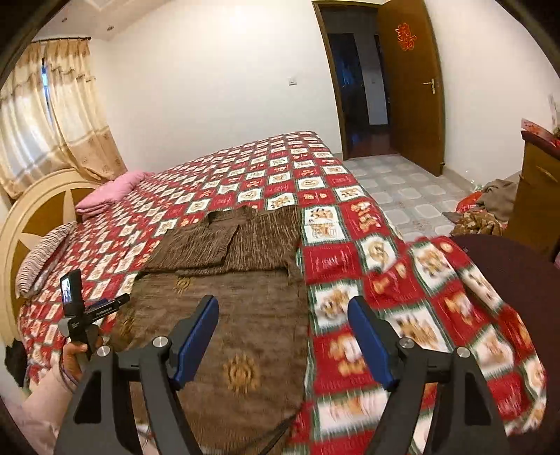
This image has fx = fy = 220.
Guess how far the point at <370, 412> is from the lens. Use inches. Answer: ~5.9 in
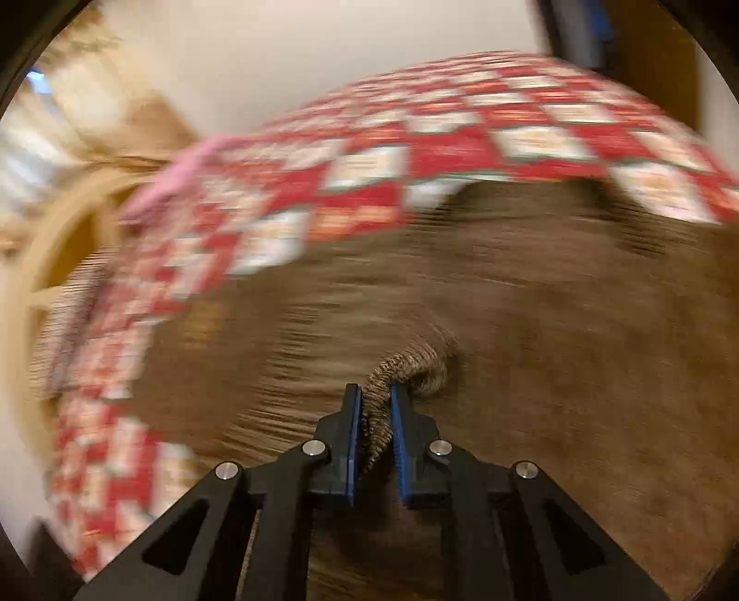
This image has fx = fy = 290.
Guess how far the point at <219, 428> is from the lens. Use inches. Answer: ~6.4 in
